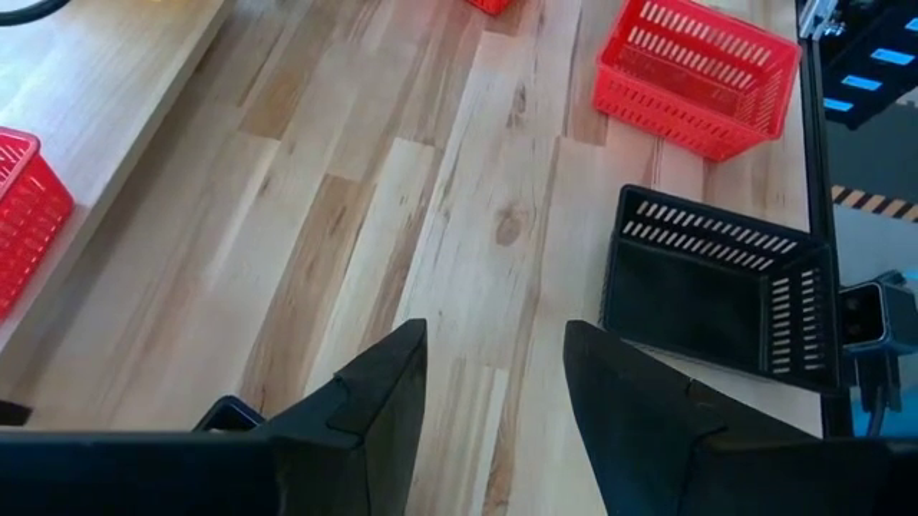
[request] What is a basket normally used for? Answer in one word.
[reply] Storage
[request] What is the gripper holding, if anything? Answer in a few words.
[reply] Nothing, it's empty
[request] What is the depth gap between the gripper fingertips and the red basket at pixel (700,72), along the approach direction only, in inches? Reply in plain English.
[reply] Ignoring sideways offset, the red basket at pixel (700,72) is ahead of the fingertips along the approach axis by 15.0 in.
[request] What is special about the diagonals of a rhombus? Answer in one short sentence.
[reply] They bisect each other at right angles.
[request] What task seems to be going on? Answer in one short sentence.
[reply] The gripper is open above a wooden surface with baskets, perhaps for a sorting or pick-and-place task.
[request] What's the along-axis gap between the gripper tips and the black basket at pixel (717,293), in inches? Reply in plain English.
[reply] Measured along the approach axis, the fingertips are short of the black basket at pixel (717,293) by 9.4 in.
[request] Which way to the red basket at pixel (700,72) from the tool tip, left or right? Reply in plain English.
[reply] With respect to the fingers, the red basket at pixel (700,72) is located on the right.
